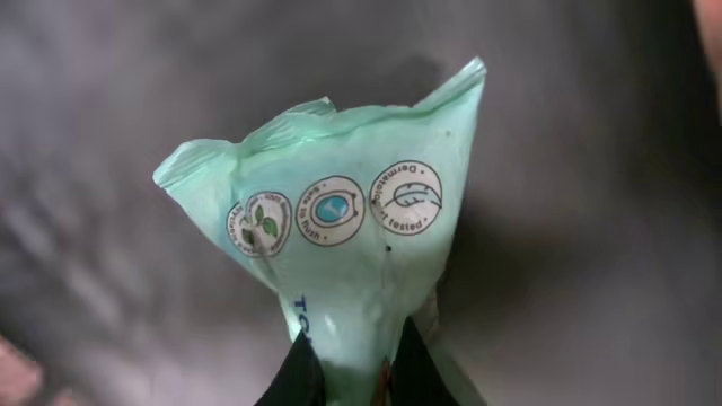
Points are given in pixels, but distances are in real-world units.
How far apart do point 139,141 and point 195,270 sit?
0.05 meters

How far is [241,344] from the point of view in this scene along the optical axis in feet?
0.48

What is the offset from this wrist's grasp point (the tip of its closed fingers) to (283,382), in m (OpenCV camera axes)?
(-0.012, -0.003, -0.034)

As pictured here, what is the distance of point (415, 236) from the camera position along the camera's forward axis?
3.17 inches

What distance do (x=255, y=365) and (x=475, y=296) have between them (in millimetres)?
91

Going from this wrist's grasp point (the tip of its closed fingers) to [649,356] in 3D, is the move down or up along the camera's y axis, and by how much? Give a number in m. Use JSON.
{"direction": "down", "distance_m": 0.022}

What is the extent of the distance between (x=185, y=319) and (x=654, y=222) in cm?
17.0

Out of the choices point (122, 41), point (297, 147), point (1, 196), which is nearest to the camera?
point (297, 147)

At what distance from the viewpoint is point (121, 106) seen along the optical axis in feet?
0.37

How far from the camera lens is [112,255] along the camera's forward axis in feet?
0.45

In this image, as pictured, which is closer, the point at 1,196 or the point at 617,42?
the point at 617,42

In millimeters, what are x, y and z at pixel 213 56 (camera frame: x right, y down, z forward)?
(-43, -43, 106)

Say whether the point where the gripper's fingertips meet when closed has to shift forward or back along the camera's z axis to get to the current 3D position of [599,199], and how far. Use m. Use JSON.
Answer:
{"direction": "forward", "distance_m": 0.018}

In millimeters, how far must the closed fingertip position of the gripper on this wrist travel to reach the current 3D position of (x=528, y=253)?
65

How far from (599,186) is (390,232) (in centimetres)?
7.4

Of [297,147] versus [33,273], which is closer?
[297,147]

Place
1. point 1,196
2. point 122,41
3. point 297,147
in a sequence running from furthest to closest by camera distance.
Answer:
point 1,196 > point 122,41 > point 297,147

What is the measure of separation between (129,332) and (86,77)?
0.10 meters

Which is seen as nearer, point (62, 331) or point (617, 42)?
point (617, 42)

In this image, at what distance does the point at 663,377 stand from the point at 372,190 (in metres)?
0.14

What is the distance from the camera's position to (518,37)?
9.9 centimetres

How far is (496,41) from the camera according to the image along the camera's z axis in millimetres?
100

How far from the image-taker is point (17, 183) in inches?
5.06

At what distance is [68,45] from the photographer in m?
0.11

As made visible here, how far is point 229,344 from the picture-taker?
0.477ft

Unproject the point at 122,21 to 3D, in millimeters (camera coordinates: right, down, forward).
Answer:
(-68, -51, 102)

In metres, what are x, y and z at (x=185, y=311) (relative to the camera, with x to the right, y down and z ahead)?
(-0.070, 0.043, 0.143)
